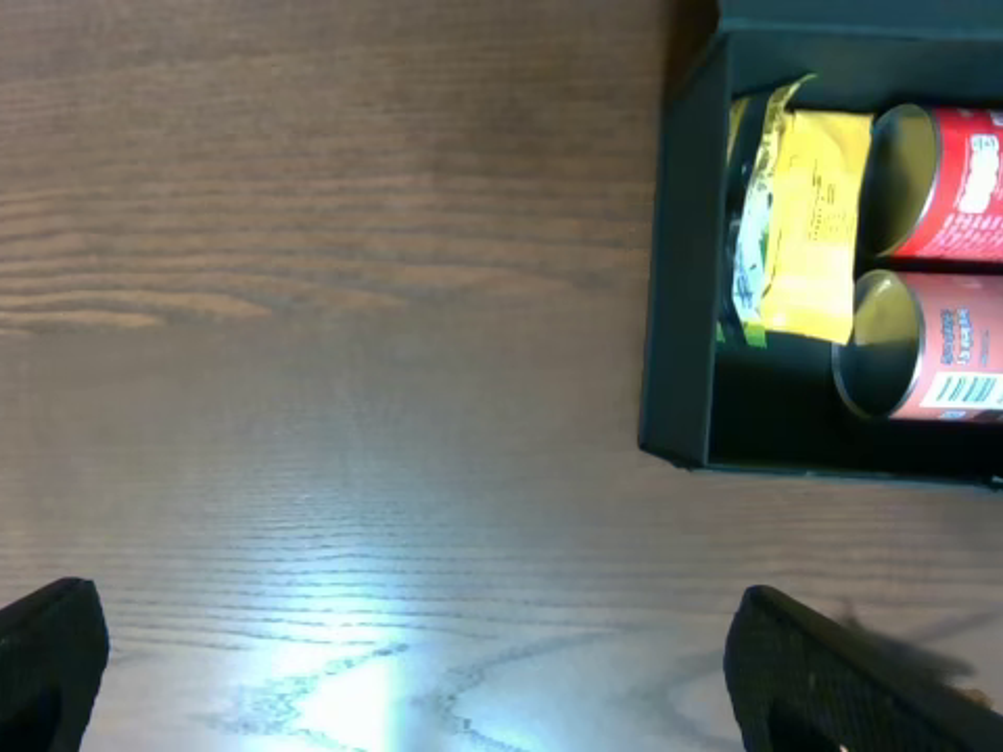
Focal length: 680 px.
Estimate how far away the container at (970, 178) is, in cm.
28.4
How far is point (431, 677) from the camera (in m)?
0.361
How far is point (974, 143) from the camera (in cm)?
27.7
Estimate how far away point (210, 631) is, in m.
0.370
